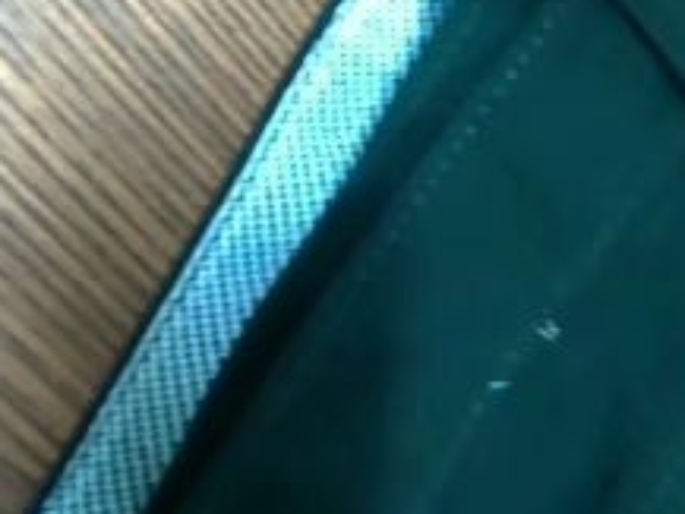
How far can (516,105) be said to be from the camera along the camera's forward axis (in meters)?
0.167

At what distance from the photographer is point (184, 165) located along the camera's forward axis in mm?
149

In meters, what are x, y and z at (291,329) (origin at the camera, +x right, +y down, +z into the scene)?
(-0.008, 0.011, 0.160)

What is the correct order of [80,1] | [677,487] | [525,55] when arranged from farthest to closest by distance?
[677,487] > [525,55] > [80,1]

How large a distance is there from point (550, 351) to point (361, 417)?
3.7cm

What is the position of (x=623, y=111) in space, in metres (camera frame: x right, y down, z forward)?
(0.049, -0.025, 0.176)

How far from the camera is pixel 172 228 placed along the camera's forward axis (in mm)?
150

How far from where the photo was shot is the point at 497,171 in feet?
0.551

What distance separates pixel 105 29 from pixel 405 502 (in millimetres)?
90

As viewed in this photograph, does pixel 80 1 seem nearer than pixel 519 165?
Yes

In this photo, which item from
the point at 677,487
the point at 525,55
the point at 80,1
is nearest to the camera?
the point at 80,1

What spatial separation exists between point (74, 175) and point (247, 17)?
3.3 cm

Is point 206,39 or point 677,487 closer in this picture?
point 206,39

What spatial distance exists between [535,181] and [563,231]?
0.035 ft

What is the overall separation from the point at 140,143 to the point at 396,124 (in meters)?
0.040

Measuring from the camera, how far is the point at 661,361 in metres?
0.189

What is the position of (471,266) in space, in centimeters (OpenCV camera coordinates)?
(2.1, 0.1, 16.9)

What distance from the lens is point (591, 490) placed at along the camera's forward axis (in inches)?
7.45

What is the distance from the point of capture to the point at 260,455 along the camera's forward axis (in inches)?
6.37

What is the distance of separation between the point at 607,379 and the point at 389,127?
64 millimetres

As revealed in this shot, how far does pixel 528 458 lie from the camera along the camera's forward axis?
0.183m

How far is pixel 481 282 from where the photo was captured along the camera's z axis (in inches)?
6.71
